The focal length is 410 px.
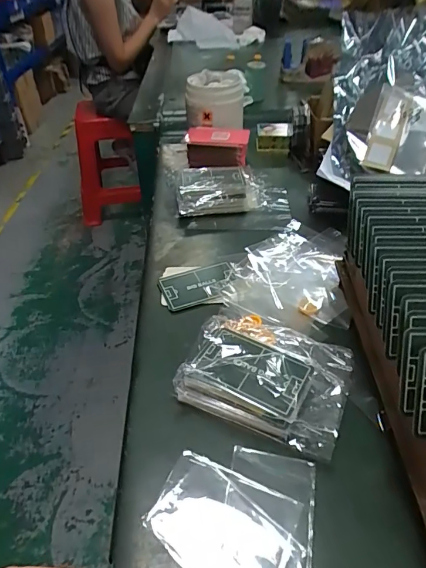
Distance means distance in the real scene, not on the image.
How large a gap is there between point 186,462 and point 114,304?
51.02 inches

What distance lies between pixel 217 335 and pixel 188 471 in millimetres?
110

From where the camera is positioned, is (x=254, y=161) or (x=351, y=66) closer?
(x=351, y=66)

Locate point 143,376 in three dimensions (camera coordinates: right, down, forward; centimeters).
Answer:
(-5.9, 7.9, 34.7)

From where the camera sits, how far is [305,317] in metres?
0.40

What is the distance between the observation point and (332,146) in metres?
0.58

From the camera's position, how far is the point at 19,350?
1327mm

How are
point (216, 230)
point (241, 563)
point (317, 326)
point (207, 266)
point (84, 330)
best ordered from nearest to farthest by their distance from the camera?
point (241, 563) < point (317, 326) < point (207, 266) < point (216, 230) < point (84, 330)

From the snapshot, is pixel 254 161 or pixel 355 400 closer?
pixel 355 400

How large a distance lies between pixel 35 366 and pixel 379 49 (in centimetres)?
124.5

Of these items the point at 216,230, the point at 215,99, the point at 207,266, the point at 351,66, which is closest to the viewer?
the point at 207,266

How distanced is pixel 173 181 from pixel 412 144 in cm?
31.8

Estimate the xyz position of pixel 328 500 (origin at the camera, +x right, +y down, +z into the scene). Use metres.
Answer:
(0.076, 0.143, 0.269)

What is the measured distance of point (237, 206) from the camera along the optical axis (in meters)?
0.54

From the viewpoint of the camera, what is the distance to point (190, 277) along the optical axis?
0.44m

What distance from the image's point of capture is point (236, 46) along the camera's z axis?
1.21m

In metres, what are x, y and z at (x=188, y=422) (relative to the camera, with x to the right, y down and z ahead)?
(-0.019, 0.106, 0.311)

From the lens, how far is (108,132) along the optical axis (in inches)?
68.46

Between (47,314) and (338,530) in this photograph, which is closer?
(338,530)

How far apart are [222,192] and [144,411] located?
0.30m

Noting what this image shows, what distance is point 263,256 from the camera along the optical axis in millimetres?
447

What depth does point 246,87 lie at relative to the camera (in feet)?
2.54

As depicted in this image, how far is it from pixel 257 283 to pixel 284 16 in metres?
1.32
